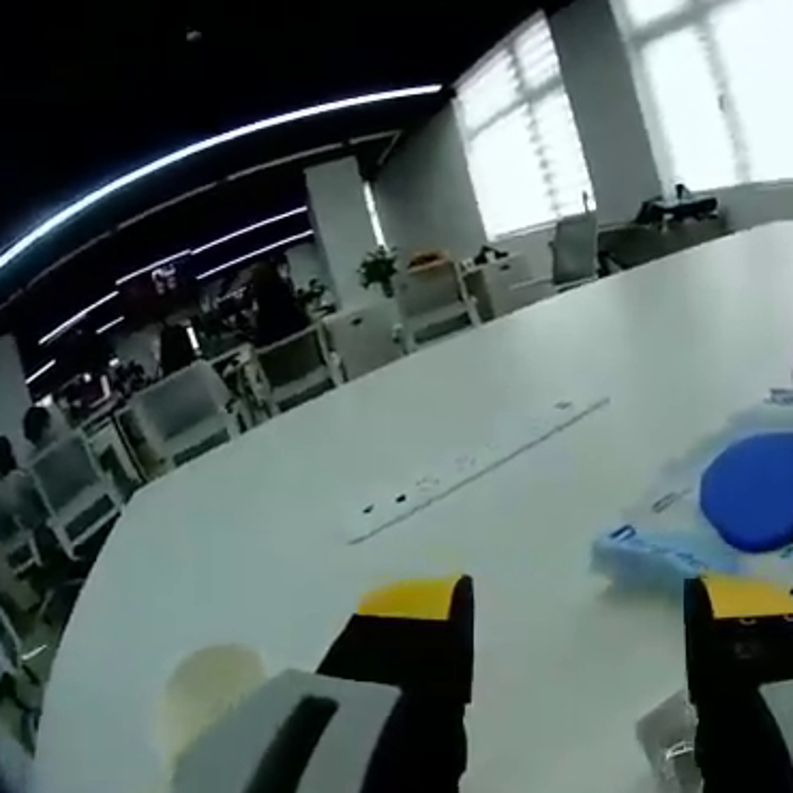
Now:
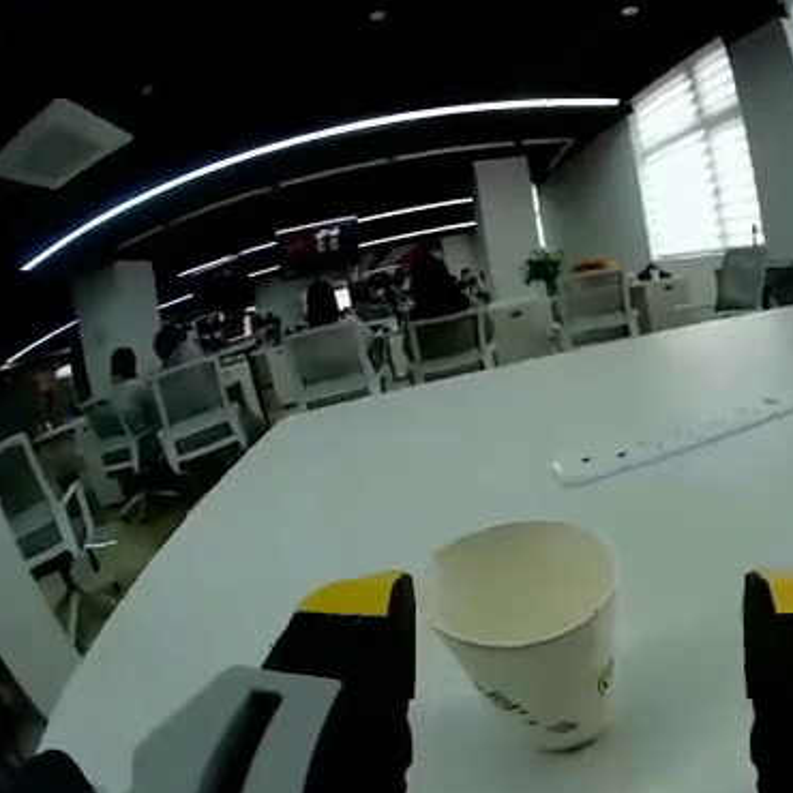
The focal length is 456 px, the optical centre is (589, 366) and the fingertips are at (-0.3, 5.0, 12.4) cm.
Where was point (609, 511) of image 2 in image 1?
[387, 567]
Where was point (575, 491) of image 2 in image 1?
[356, 548]
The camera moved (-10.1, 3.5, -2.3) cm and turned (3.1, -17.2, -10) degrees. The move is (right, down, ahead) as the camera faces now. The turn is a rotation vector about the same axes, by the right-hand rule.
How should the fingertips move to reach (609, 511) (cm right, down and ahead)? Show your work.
Same point in image 1: (387, 567)
Lens distortion: too large to triangulate
Depth ≈ 33.5 cm
Right of the camera ≈ 1.6 cm
Down from the camera ≈ 11.0 cm
From the fingertips = (right, down, depth) - fingertips = (1.6, 11.0, 33.5) - (-0.3, 5.0, 12.4) = (1.9, 6.0, 21.1) cm
Between the fingers? no
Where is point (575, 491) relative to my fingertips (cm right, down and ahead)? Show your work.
Same point in image 1: (356, 548)
Lens distortion: too large to triangulate
Depth ≈ 37.4 cm
Right of the camera ≈ -1.2 cm
Down from the camera ≈ 10.6 cm
From the fingertips = (right, down, depth) - fingertips = (-1.2, 10.6, 37.4) - (-0.3, 5.0, 12.4) = (-0.9, 5.6, 25.0) cm
Between the fingers? no
